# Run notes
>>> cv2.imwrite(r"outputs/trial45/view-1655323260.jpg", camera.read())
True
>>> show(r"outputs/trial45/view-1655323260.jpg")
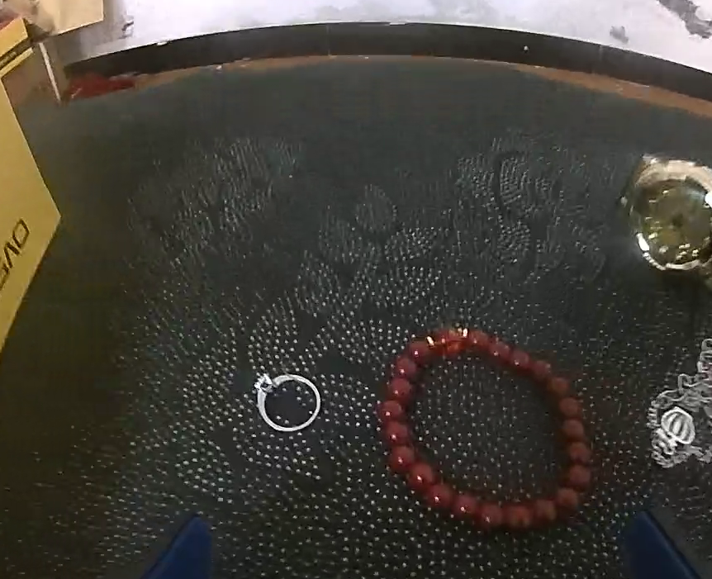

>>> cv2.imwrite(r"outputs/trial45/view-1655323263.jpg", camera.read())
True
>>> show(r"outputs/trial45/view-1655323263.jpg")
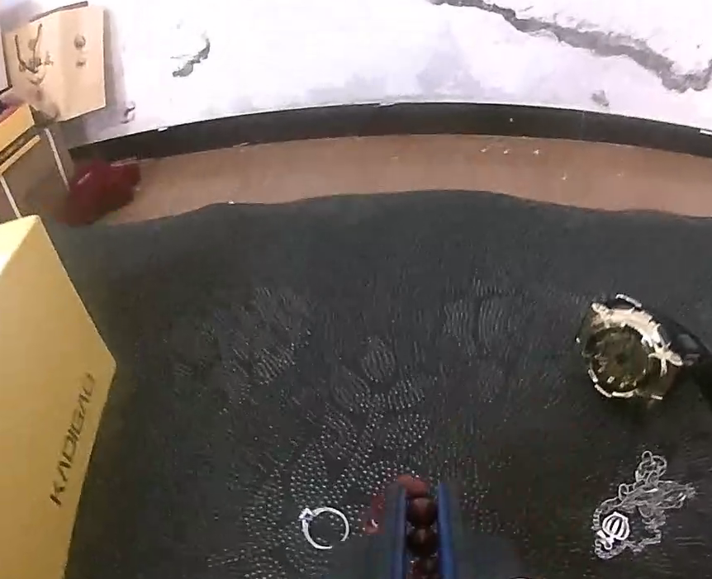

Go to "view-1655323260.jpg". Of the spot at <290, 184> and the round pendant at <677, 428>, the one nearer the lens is the round pendant at <677, 428>.
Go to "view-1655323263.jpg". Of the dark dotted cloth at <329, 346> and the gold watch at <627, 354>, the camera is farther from the dark dotted cloth.
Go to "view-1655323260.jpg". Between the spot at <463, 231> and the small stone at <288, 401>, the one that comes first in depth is the small stone at <288, 401>.
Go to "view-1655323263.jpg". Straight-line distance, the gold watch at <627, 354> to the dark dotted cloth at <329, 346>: 6.1 inches.
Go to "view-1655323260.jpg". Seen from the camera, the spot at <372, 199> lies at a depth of 8.6 inches.
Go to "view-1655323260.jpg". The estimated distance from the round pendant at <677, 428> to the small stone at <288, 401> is 5.1 inches.
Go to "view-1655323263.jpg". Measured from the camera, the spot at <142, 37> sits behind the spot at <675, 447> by 43.5 inches.
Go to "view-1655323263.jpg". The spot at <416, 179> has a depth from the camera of 51.6 inches.
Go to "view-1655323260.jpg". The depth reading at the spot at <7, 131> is 6.8 inches.
